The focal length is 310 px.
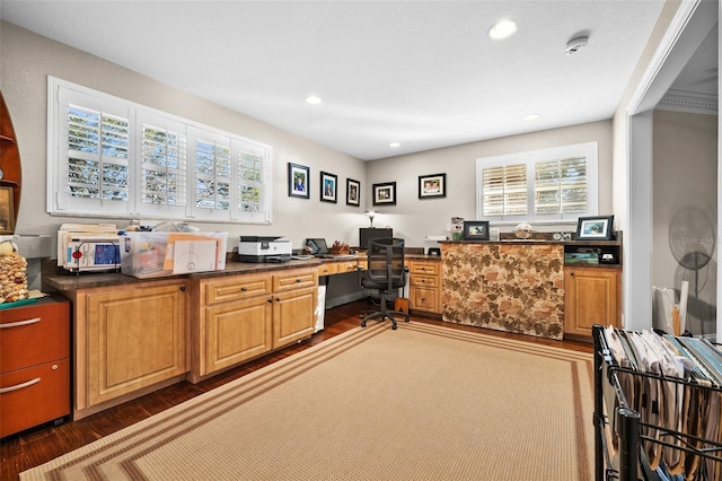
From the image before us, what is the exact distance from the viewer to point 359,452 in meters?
1.64

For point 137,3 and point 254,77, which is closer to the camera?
point 137,3

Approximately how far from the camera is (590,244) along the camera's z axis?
3.35 m

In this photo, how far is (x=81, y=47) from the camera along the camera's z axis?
2.38m

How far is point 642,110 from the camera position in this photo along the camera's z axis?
8.43 feet

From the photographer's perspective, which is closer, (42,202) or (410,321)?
(42,202)

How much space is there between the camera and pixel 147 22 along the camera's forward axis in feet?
6.88

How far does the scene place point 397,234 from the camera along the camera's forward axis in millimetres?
5402

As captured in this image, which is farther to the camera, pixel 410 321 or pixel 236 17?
pixel 410 321

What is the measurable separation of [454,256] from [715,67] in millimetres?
2841

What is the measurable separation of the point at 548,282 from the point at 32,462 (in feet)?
14.2

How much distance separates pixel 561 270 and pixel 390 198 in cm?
284

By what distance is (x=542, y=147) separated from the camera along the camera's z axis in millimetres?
4176

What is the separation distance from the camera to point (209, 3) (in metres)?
1.94

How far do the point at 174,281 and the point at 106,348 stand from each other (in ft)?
1.83

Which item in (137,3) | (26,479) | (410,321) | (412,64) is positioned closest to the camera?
(26,479)

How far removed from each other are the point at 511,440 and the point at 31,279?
3287mm

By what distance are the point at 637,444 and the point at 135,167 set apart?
3406mm

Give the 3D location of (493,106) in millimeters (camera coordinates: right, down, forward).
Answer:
(1449, -1461, 3414)

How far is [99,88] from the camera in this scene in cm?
251

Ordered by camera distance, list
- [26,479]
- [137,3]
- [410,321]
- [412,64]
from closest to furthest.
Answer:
[26,479]
[137,3]
[412,64]
[410,321]

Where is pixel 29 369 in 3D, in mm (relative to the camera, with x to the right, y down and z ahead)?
(-1872, 730, 1766)

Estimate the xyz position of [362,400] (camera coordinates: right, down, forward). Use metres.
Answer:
(0.01, 1.10, 2.15)
